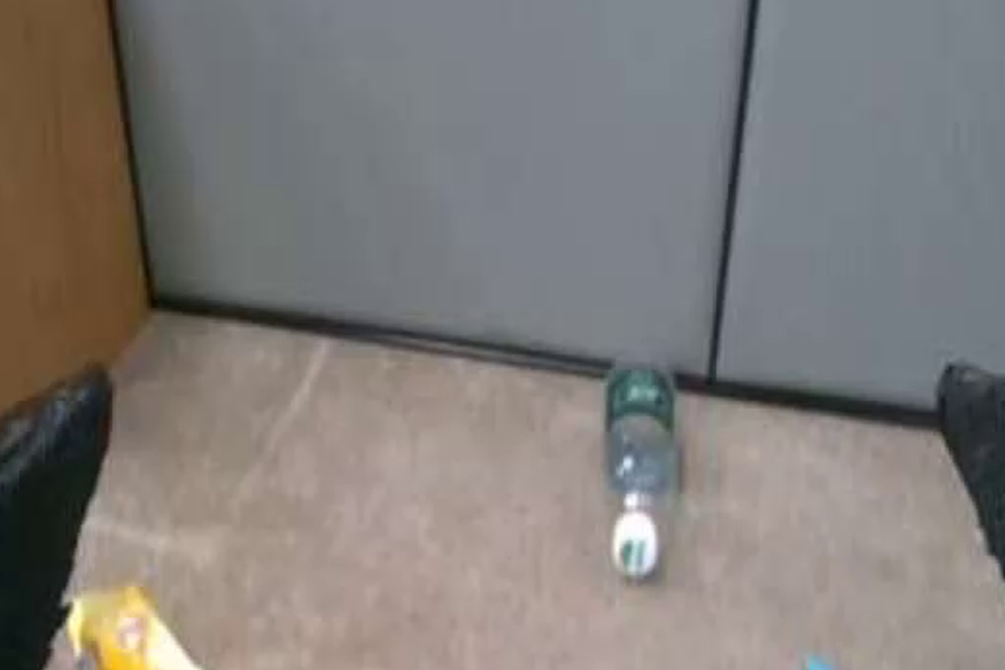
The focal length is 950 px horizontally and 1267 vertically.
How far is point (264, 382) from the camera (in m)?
0.89
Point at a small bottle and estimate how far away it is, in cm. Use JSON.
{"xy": [641, 397], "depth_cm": 74.3}
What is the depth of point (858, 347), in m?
0.82
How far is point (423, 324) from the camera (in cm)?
92.8
